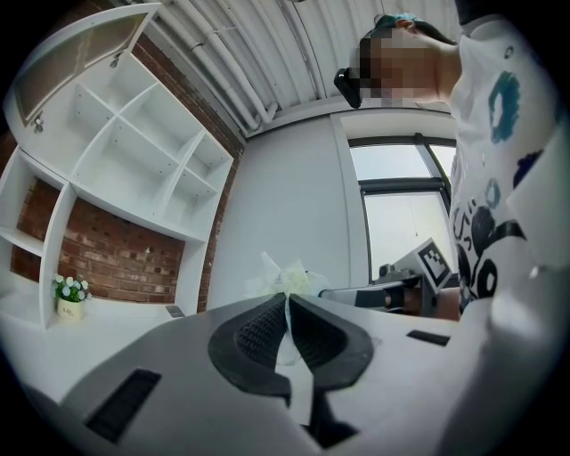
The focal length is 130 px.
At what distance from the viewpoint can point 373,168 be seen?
1.146 metres

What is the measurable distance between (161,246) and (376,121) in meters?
2.228

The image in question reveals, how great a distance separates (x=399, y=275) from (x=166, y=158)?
924mm

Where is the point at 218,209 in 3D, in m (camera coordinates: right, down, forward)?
(-0.613, -0.166, 1.165)

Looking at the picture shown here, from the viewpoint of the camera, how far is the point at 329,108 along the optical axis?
44.51 inches

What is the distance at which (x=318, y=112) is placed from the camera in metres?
1.202

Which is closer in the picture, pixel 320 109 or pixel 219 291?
pixel 219 291

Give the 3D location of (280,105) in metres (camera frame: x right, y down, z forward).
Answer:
(-0.058, -1.506, 1.316)

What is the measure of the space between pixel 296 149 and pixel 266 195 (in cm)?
56.0

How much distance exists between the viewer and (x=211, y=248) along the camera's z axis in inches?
42.05

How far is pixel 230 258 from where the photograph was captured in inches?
39.78

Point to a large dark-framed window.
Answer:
[401, 214]

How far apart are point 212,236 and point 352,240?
3.537ft

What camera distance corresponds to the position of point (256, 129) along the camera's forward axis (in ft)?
4.183

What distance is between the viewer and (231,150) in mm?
1322

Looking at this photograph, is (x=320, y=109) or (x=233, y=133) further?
(x=233, y=133)

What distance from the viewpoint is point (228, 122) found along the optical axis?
1.223m

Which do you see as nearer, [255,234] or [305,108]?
[255,234]
